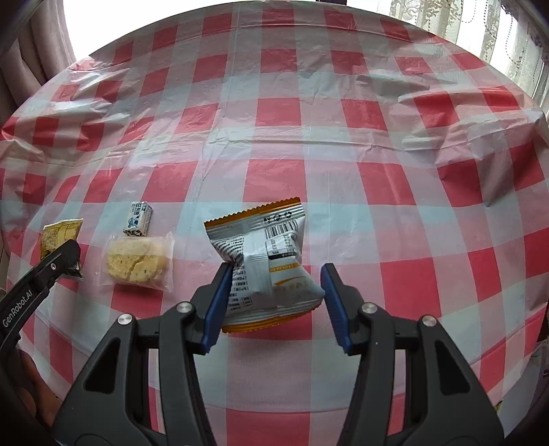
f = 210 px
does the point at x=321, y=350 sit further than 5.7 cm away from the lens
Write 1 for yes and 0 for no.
1
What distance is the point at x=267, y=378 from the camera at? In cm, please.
10.6
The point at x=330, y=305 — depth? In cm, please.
9.3
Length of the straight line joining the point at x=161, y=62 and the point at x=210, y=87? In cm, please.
14.3
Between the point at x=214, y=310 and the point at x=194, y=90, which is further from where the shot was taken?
point at x=194, y=90
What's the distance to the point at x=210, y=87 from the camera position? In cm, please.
26.7
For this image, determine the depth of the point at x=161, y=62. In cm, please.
27.3
